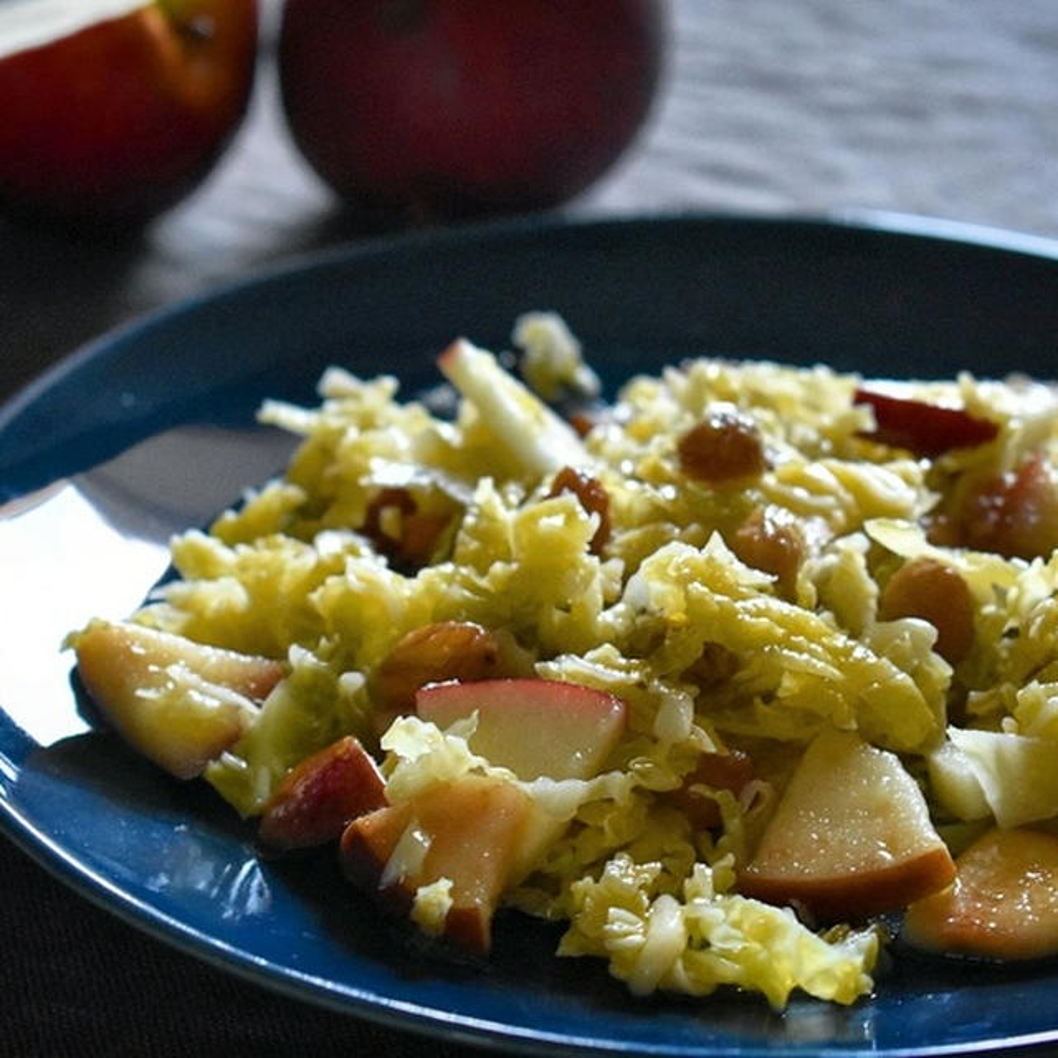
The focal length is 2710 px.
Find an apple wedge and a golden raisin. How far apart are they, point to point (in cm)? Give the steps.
Apple wedge: pixel (848, 835), depth: about 31.6 cm
Golden raisin: pixel (432, 662), depth: about 33.9 cm
Difference in the image plane: about 5.3 cm
Depth difference = 33.9 - 31.6 = 2.3 cm
Total distance = sqrt(difference in the image plane^2 + depth difference^2) = sqrt(5.3^2 + 2.3^2) = 5.8 cm
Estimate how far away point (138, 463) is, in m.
0.40
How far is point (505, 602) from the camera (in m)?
0.35
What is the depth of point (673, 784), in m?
0.33
